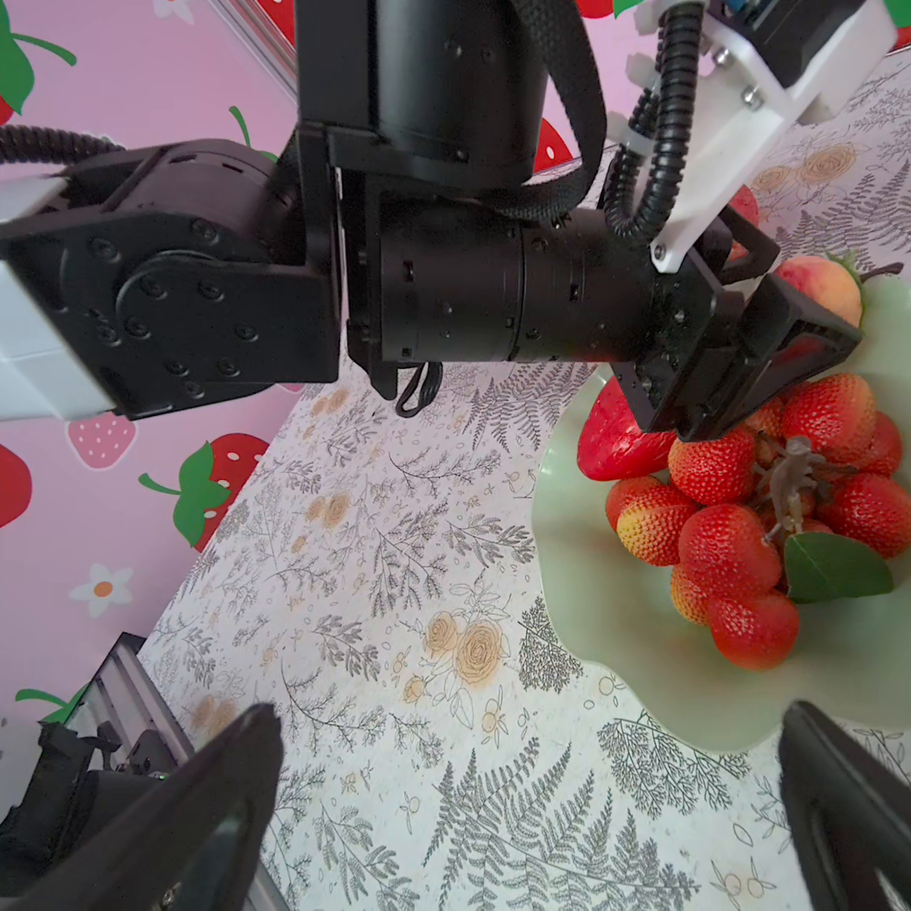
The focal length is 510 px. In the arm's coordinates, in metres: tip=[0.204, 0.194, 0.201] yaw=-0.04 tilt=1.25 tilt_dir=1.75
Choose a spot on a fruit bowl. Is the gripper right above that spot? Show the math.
Fruit bowl: pixel (885, 659)
Where the gripper would land: (764, 835)
Gap right in the image ≈ 0.067 m
Gap up in the image ≈ 0.047 m
Image right, in the arm's axes = (cos(yaw), sin(yaw)) = (cos(-0.04), sin(-0.04)) = (0.999, -0.040)
Image up, in the arm's axes = (-sin(yaw), cos(yaw)) = (0.040, 0.999)
Move = gap right × image right + gap up × image up = 0.067 × (0.999, -0.040) + 0.047 × (0.040, 0.999) = (0.069, 0.044) m
Target = tip + move = (0.204, 0.194) + (0.069, 0.044) = (0.273, 0.238) m
Distance to move = √(0.069² + 0.044²) = 0.082 m
Lined up (within 0.02 m)? 0.082 ≥ 0.02, so no
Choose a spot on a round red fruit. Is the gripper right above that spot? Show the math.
Round red fruit: pixel (870, 510)
Where the gripper would land: (764, 835)
Gap right in the image ≈ 0.084 m
Gap up in the image ≈ 0.100 m
Image right, in the arm's axes = (cos(yaw), sin(yaw)) = (cos(-0.04), sin(-0.04)) = (0.999, -0.040)
Image up, in the arm's axes = (-sin(yaw), cos(yaw)) = (0.040, 0.999)
Move = gap right × image right + gap up × image up = 0.084 × (0.999, -0.040) + 0.100 × (0.040, 0.999) = (0.088, 0.097) m
Target = tip + move = (0.204, 0.194) + (0.088, 0.097) = (0.292, 0.291) m
Distance to move = √(0.088² + 0.097²) = 0.131 m
Lined up (within 0.02 m)? 0.131 ≥ 0.02, so no
